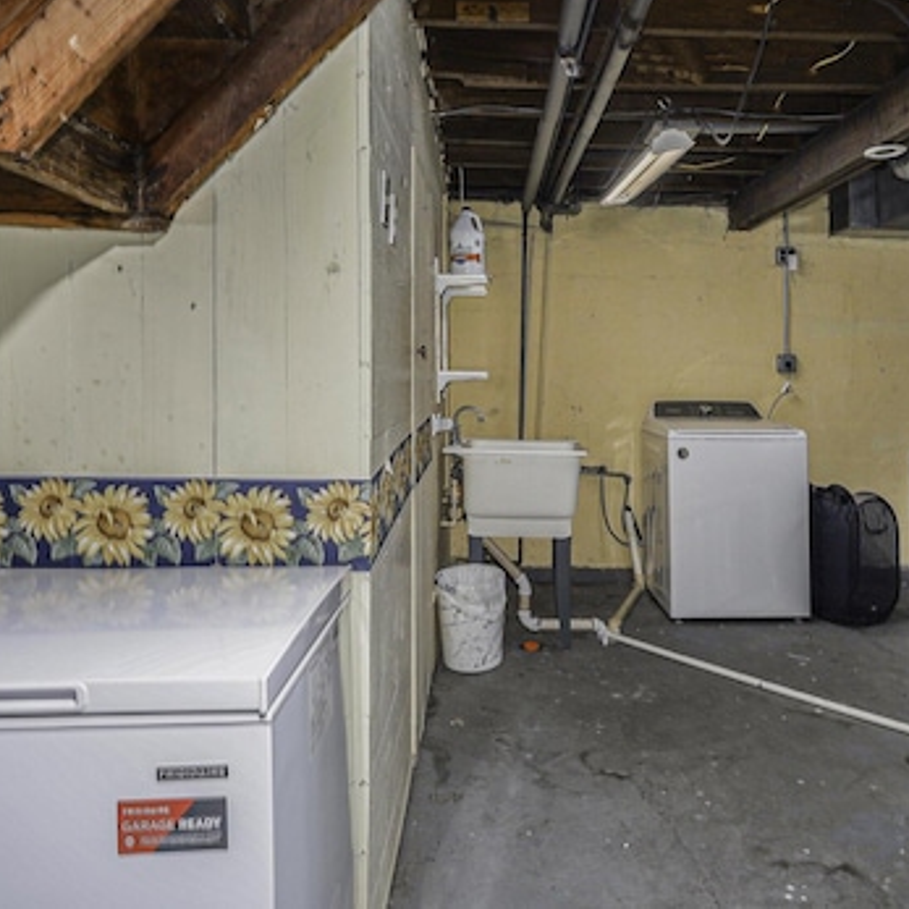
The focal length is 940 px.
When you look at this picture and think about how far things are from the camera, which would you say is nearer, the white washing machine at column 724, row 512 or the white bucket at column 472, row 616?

The closer one is the white bucket.

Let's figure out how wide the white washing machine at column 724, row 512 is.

Best guess: 0.72 meters.

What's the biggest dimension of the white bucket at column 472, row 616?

Roughly 0.39 meters at its longest.

